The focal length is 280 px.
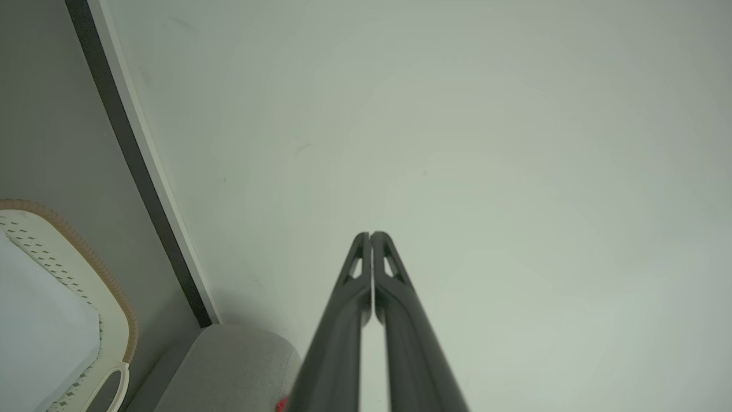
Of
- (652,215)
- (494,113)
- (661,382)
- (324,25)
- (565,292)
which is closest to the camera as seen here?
(324,25)

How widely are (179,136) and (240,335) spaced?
469 millimetres

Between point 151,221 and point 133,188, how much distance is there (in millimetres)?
91

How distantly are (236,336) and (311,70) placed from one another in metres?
0.612

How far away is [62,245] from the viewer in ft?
1.072

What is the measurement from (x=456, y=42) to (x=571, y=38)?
18.8cm

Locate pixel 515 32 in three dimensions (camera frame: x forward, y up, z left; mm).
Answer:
(460, 284, -244)

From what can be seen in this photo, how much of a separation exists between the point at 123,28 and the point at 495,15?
0.617 metres

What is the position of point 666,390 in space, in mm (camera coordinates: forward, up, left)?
(902, -658, -1073)

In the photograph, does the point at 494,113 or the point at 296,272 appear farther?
the point at 296,272

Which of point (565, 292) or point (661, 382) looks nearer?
point (565, 292)

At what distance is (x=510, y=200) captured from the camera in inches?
23.82

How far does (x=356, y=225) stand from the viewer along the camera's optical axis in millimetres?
643

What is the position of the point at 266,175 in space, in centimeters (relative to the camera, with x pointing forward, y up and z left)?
(59.0, 6.3, 20.9)

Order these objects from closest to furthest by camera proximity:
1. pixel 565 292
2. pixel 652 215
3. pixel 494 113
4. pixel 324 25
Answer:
pixel 324 25, pixel 494 113, pixel 652 215, pixel 565 292

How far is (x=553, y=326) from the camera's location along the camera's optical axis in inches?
30.65

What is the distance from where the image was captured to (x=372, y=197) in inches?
24.03

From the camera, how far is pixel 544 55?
1.554 ft

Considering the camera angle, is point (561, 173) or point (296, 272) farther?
point (296, 272)

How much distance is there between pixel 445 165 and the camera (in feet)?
1.879

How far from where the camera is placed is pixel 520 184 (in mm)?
586

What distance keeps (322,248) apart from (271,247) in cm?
12.4

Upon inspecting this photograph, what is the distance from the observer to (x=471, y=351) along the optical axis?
85.0 centimetres
